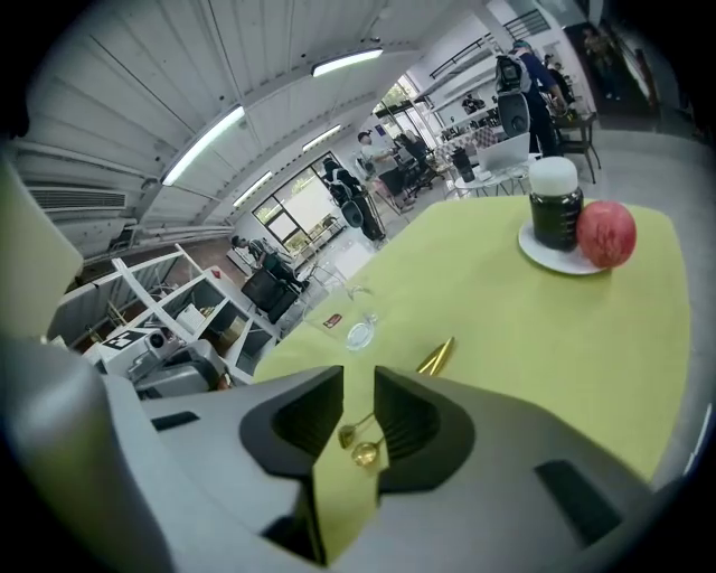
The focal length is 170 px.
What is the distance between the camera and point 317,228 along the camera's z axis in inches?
167.97

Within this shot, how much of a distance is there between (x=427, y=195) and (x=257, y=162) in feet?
11.23

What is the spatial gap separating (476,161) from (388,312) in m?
3.44

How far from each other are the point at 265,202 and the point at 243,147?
5.680ft

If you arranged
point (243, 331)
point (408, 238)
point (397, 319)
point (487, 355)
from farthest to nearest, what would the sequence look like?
point (243, 331) → point (408, 238) → point (397, 319) → point (487, 355)

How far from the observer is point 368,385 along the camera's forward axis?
0.20 metres

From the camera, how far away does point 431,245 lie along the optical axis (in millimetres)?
330

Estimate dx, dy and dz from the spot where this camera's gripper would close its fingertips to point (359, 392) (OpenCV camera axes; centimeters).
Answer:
(0.7, 9.2, 9.4)

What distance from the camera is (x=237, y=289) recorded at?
2093mm

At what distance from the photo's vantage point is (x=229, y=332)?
61.23 inches

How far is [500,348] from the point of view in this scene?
0.420 ft

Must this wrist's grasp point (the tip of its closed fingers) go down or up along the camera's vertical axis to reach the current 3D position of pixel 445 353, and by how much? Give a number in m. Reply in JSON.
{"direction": "down", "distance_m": 0.024}

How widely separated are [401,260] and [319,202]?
14.469 feet

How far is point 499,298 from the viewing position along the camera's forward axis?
0.16m

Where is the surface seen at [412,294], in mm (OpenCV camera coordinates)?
(86, 20, 268)

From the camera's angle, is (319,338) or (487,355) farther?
(319,338)

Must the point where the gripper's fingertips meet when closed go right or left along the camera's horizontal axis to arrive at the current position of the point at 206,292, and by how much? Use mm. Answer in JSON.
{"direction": "left", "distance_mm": 1874}

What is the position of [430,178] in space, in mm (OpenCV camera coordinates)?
(1474, -2169, 3046)

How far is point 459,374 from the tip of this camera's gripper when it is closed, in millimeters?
117

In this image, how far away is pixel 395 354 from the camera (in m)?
0.21

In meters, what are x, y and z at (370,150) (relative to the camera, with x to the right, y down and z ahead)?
(0.187, -2.145, 2.332)

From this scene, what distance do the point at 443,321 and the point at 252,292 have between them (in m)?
2.40

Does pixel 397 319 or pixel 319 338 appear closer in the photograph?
pixel 397 319

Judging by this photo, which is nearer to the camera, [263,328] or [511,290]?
[511,290]

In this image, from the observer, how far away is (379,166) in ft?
8.03

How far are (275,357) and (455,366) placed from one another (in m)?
0.42

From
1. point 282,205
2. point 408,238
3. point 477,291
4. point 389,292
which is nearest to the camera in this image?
point 477,291
